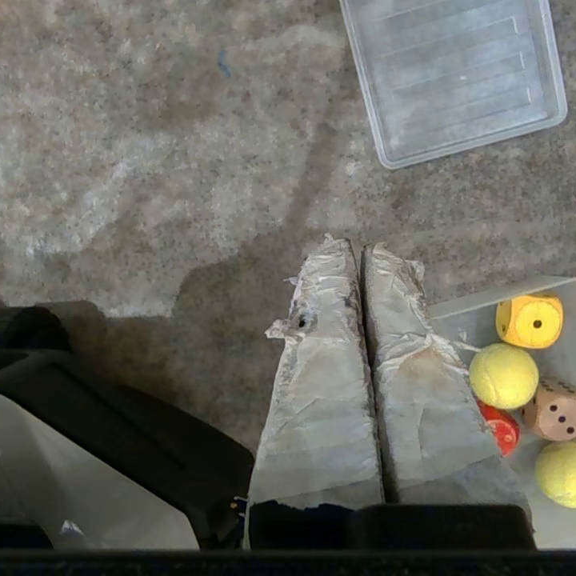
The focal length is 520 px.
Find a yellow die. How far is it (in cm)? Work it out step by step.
Pixel: (530, 321)
Edges: (495, 322), (562, 322)
Apparent size = 562 - 495 = 67 px
Real size ≈ 6.1 cm
Distance from the camera = focal length * real size / apparent size = 520 * 6.1 / 67 = 47.3 cm
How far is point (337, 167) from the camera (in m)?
0.523
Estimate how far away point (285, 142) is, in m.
0.522
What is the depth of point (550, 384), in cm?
53.1
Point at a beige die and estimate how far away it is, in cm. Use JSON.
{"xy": [556, 410], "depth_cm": 51.0}
